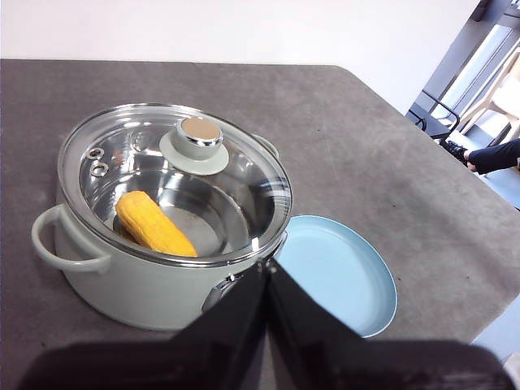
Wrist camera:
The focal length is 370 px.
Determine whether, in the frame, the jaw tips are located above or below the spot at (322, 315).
above
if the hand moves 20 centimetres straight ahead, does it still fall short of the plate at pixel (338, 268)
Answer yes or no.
yes
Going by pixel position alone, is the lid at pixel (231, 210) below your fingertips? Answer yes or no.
no
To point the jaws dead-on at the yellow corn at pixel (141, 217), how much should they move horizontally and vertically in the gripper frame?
12.9 centimetres left / 8.4 centimetres down
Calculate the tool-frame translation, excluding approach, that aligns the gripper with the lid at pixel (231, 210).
4.6 centimetres left / 11.8 centimetres down
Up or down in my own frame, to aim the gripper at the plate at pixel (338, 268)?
down
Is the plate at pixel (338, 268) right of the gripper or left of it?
right
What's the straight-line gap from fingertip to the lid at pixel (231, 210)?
35.8 centimetres
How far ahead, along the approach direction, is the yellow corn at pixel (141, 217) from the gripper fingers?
23.7 centimetres
